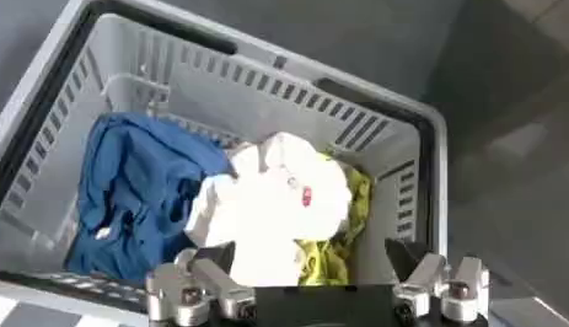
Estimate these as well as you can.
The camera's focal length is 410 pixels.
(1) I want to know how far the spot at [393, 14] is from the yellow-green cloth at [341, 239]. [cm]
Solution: The distance of the spot at [393, 14] from the yellow-green cloth at [341, 239] is about 61.1 centimetres.
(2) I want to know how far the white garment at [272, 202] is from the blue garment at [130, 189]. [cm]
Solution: The distance of the white garment at [272, 202] from the blue garment at [130, 189] is about 17.3 centimetres.
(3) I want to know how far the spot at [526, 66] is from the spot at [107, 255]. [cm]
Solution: The distance of the spot at [526, 66] from the spot at [107, 255] is about 55.9 centimetres.
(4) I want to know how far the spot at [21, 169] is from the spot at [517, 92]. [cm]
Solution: The distance of the spot at [21, 169] from the spot at [517, 92] is about 52.1 centimetres.
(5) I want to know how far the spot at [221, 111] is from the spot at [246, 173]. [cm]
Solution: The distance of the spot at [221, 111] from the spot at [246, 173] is about 9.3 centimetres.
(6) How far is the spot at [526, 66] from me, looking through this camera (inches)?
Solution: The depth of the spot at [526, 66] is 18.9 inches.
